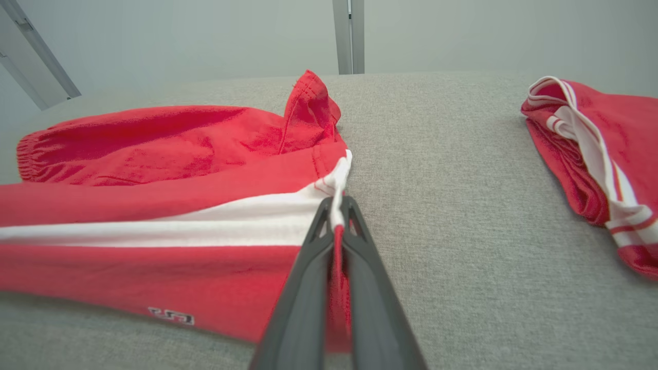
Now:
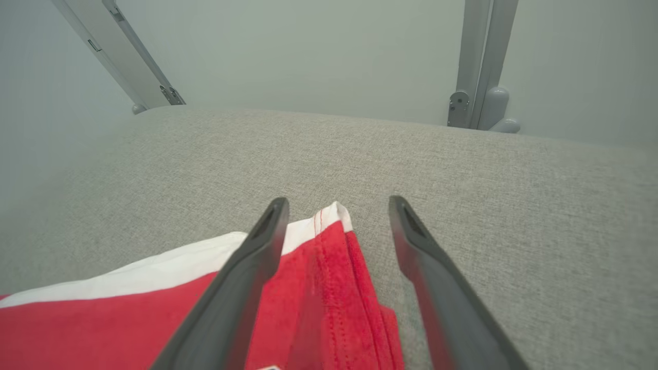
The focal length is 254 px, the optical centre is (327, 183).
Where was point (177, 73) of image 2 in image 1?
[90, 80]
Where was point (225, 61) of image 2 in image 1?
[147, 65]
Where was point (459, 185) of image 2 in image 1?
[329, 81]
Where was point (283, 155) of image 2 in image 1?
[227, 85]
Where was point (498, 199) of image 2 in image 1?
[346, 82]
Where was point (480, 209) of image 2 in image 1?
[337, 85]
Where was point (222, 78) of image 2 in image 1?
[144, 81]
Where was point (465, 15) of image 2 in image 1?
[335, 25]
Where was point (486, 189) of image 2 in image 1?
[341, 80]
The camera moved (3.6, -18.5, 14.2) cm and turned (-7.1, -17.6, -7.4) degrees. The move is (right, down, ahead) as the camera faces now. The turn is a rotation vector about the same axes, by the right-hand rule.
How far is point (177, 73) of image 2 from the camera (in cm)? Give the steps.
Match in image 1: (90, 80)
Lens distortion: too large to triangulate
Depth ≈ 86.6 cm
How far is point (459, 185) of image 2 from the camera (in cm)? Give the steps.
Match in image 1: (329, 81)
Lens distortion: small
Without the rotation = (329, 81) rotated by (7.1, 17.6, 7.4) degrees = (430, 41)
Disparity in y = 41 - 185 = -144 px
Pixels from centre = 41 - 183 = -142 px
Depth = (focal length * move down - pixels from centre * move ahead) / disparity = (254 * (-18.5) - (-142) * 14.2) / (-144) = (-4699 - (-2016.4)) / (-144) = -2682.6 / (-144) = 18.6 cm
